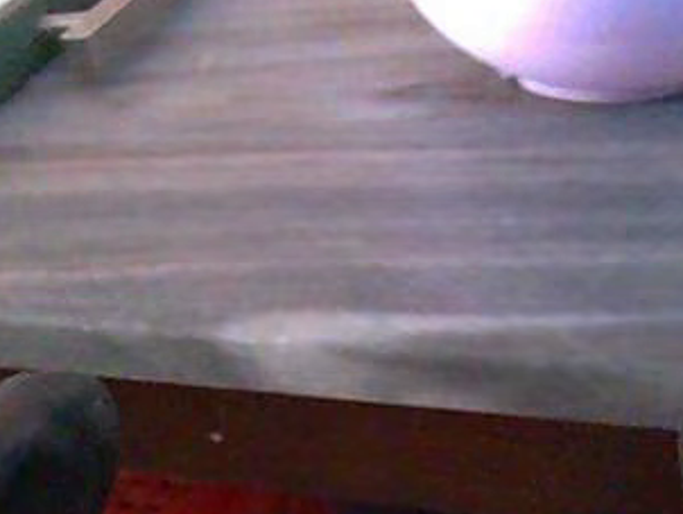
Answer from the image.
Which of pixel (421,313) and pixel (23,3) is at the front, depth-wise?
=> Pixel (421,313)
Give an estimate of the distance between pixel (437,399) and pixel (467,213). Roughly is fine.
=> Approx. 2 in
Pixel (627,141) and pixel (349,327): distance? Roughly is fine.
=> Approx. 4 in
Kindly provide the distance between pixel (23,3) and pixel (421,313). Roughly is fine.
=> Approx. 8 in
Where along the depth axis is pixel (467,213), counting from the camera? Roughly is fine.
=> Approx. 8 in
